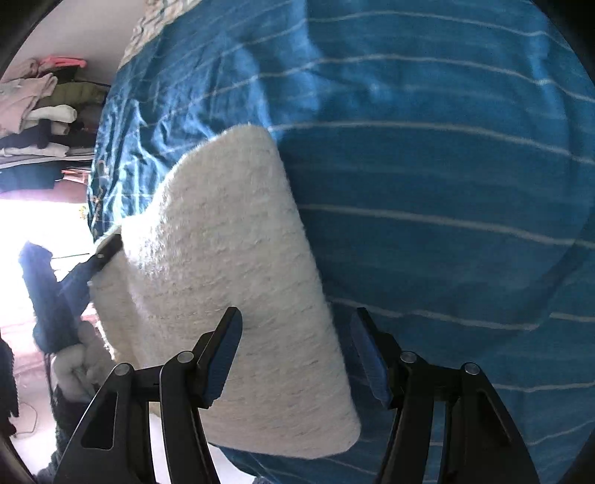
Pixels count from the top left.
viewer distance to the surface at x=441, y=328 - 12.8 cm.
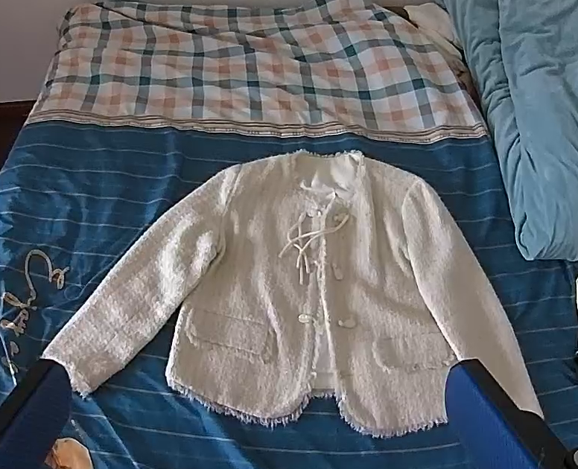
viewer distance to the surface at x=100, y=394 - 65.3 cm.
